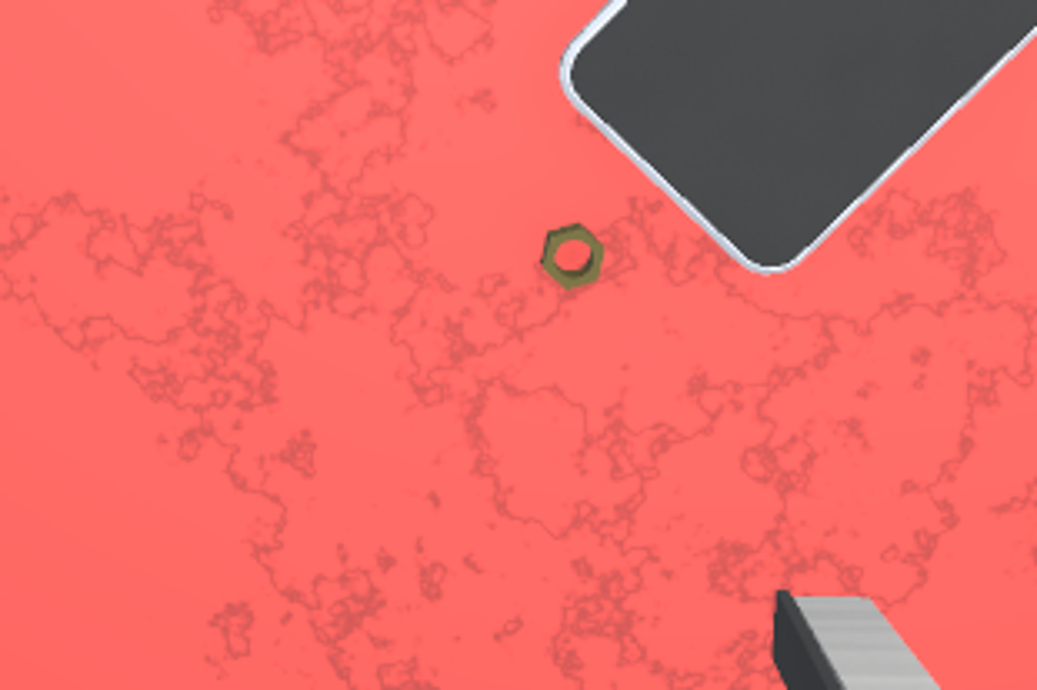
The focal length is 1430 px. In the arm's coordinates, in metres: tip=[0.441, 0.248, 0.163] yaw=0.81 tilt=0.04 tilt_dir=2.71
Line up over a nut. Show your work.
Nut: at (571, 275)
Going straight down, the gripper lands at: (373, 188)
Offset right in the picture ≈ 0.046 m
Offset up in the picture ≈ -0.020 m
Picture right, in the arm's axes = (cos(yaw), sin(yaw)) = (cos(0.81), sin(0.81)) = (0.689, 0.724)
Picture up, in the arm's axes = (-sin(yaw), cos(yaw)) = (-0.724, 0.689)
Move = offset right × picture right + offset up × picture up = 0.046 × (0.689, 0.724) + (-0.020) × (-0.724, 0.689) = (0.046, 0.020) m
New position = tip + move = (0.441, 0.248) + (0.046, 0.020) = (0.487, 0.268) m
Distance to move = √(0.046² + 0.020²) = 0.050 m
Lined up before the move (within 0.02 m)? 0.050 ≥ 0.02, so no
